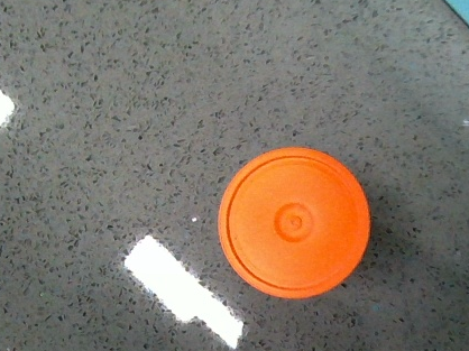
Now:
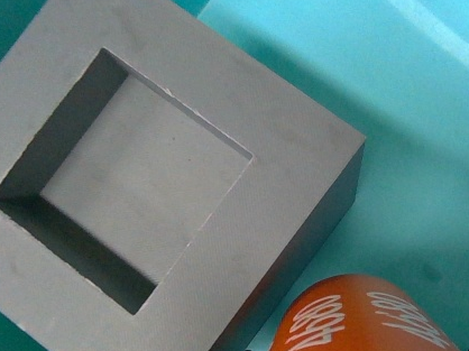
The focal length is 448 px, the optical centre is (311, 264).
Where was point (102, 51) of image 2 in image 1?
out of view
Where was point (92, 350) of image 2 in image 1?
out of view
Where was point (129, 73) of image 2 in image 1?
out of view
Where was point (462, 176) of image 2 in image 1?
out of view
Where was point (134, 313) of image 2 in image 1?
out of view
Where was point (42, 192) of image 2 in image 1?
out of view
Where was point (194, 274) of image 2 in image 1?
out of view
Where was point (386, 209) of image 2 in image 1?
out of view
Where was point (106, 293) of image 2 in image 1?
out of view
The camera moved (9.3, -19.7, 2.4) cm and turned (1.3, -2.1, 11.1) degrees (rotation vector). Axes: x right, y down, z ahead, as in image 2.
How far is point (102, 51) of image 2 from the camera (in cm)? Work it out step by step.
Same point in image 1: out of view, so can't triangulate
Depth by eye ≈ 11.5 cm
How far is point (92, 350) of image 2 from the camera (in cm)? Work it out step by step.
Same point in image 1: out of view, so can't triangulate
Depth by eye ≈ 10.9 cm
